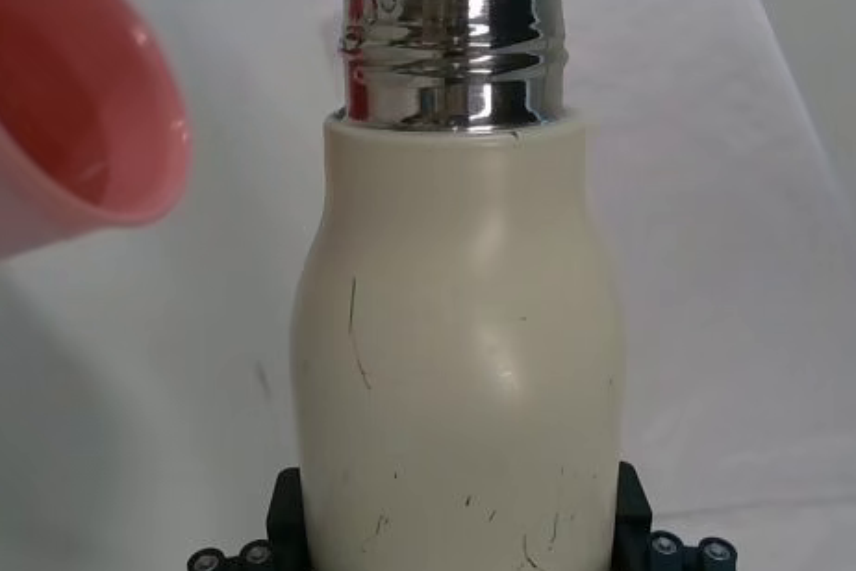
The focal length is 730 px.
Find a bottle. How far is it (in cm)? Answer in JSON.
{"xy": [456, 356], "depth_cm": 12.0}
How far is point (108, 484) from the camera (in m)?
0.224
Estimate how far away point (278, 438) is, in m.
0.317
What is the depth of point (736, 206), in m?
0.481
